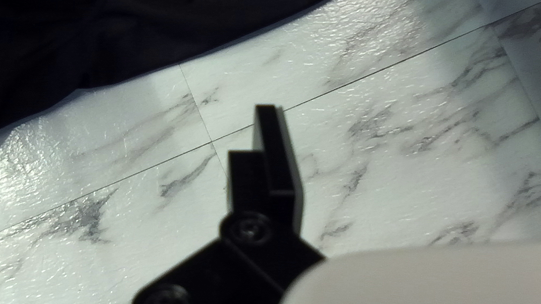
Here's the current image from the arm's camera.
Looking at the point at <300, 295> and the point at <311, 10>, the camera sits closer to the point at <300, 295>.
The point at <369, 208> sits 23 inches from the camera.
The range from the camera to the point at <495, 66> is 23 inches.
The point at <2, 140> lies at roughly 22 inches from the camera.
